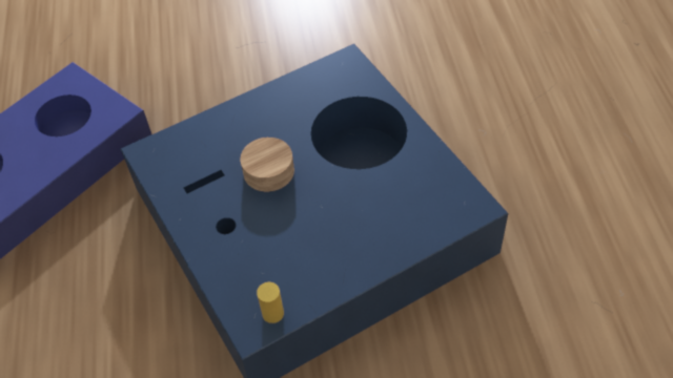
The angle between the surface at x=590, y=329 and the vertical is 90°.
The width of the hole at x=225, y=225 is 1.0 centimeters.
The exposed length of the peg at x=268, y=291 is 1.9 centimeters.
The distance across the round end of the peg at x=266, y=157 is 2.6 centimeters.
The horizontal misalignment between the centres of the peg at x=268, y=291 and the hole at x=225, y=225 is 5.5 centimeters.
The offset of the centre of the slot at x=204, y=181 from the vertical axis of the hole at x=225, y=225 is 3.1 centimeters.
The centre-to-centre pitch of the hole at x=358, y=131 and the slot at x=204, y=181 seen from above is 8.4 centimeters.
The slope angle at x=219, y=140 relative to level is 0°.
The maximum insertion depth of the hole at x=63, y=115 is 1.3 centimeters.
